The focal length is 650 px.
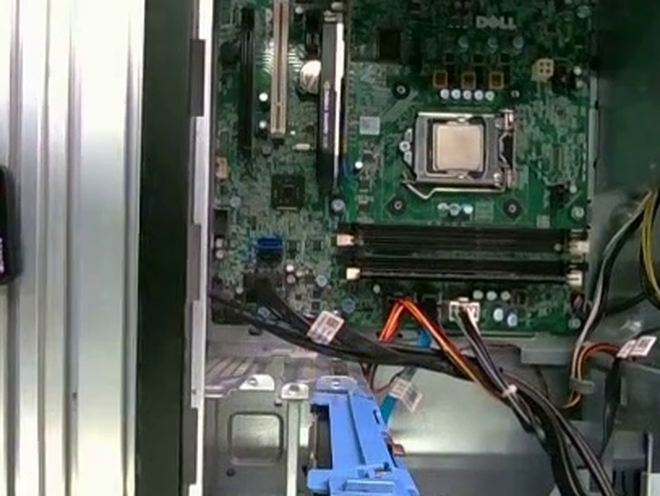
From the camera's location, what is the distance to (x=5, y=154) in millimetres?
432

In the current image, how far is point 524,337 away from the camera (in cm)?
43.1

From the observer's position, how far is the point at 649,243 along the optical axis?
401 mm

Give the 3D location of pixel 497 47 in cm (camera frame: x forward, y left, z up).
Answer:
(42.9, -10.8, 13.0)

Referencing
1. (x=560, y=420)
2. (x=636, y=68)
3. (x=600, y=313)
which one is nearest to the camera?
(x=560, y=420)

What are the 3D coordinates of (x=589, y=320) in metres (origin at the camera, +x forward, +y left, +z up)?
(0.412, -0.166, -0.047)

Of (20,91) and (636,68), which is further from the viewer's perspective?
(20,91)

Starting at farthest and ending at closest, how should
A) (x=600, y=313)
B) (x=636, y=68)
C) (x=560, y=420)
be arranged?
(x=600, y=313)
(x=636, y=68)
(x=560, y=420)

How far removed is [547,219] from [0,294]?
0.37 meters

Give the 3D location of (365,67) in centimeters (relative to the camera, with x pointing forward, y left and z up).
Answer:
(42.5, -2.3, 11.6)

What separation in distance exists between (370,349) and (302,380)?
0.06 metres

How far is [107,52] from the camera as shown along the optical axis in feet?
1.44

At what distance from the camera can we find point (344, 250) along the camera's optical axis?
0.41 meters

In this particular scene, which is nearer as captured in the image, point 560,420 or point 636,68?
point 560,420

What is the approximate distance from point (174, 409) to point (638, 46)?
1.092 feet

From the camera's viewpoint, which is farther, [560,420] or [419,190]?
[419,190]

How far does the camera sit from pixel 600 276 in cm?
41.8

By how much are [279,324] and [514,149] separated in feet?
0.64

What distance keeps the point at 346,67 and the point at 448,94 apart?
0.09 meters

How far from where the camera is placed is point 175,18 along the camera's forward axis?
0.869 feet

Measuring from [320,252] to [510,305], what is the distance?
0.13 meters

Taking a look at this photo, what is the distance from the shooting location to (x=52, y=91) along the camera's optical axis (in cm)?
43.6

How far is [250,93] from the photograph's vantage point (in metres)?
0.42
